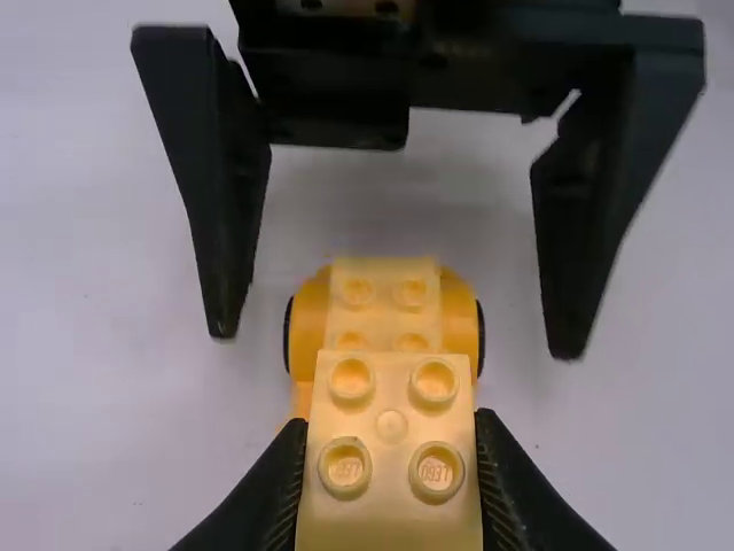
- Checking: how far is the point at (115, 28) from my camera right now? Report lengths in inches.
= 10.8
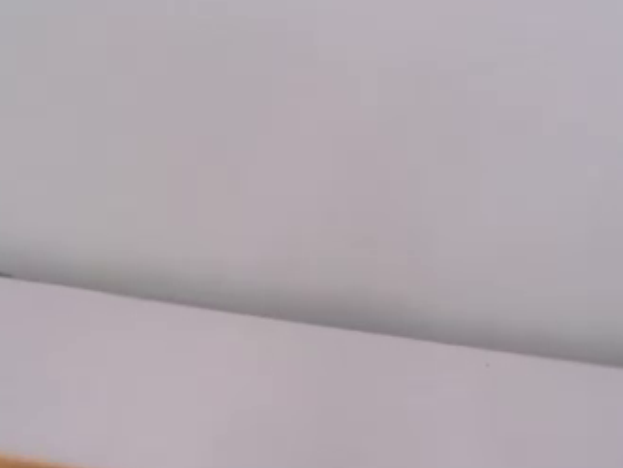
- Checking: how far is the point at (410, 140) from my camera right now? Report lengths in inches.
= 22.1
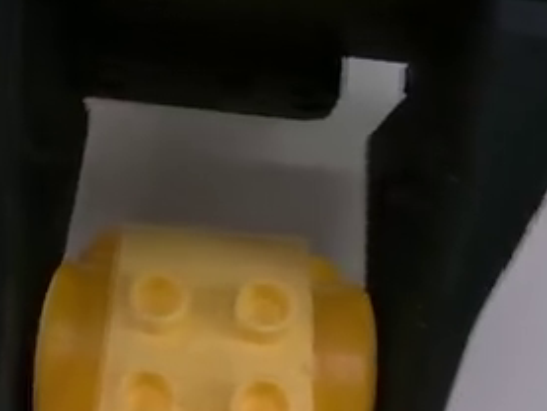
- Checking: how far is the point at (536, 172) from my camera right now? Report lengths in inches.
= 4.3
